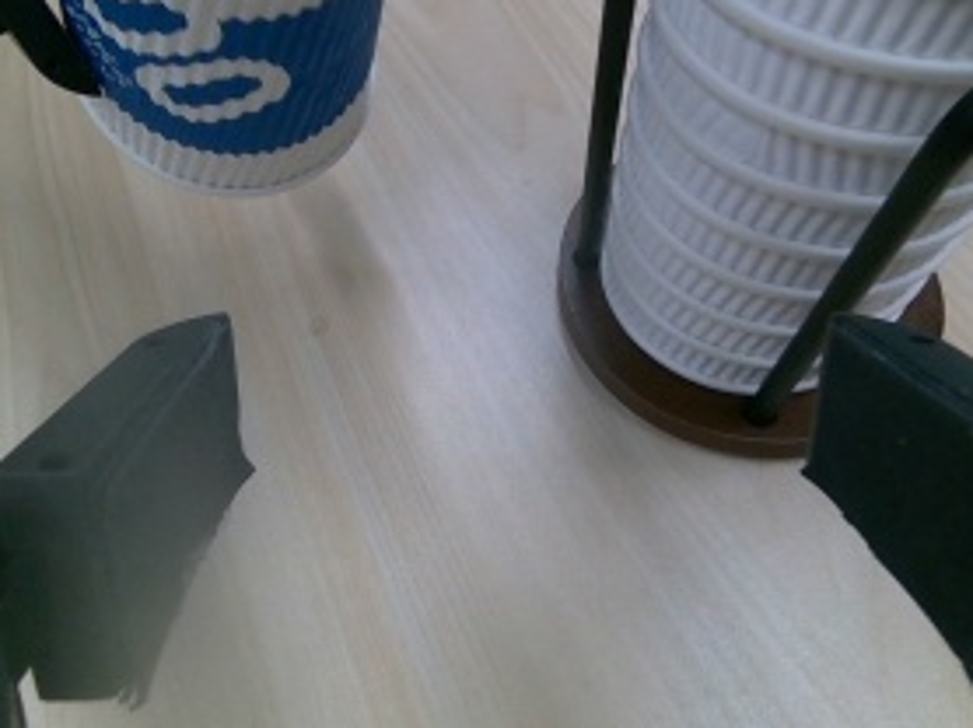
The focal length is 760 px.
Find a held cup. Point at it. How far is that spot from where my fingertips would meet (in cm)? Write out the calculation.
Where the fingertips would meet: at (516, 351), depth ≈ 11.2 cm
Held cup: at (232, 36), depth ≈ 13.4 cm
Ahead = object depth - fingertip depth = 13.4 - 11.2 = 2.2 cm
Right of the fingertips ≈ -4.8 cm
Down from the fingertips ≈ -5.4 cm
Total distance = √(ahead² + right² + down²) = √(2.2² + (-4.8)² + (-5.4)²) = 7.6 cm
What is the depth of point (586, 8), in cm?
30.2
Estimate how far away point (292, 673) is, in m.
0.181
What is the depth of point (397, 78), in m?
0.287
